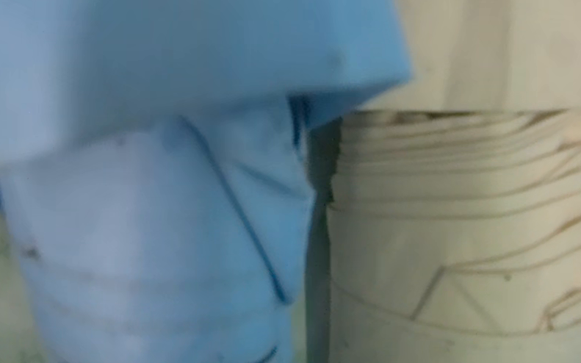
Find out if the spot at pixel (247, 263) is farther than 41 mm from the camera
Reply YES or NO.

YES

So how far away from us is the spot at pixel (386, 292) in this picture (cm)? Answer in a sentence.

From the lens, the spot at pixel (386, 292) is about 11.7 cm away.

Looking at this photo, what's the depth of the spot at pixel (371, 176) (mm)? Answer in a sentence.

The z-distance from the camera to the spot at pixel (371, 176) is 111 mm.

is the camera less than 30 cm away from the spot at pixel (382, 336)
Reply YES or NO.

YES

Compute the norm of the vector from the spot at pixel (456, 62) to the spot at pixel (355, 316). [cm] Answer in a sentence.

Measured in 3D, the distance from the spot at pixel (456, 62) to the spot at pixel (355, 316) is 5.7 cm.

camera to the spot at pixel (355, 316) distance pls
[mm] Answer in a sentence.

The distance between the lens and the spot at pixel (355, 316) is 121 mm.

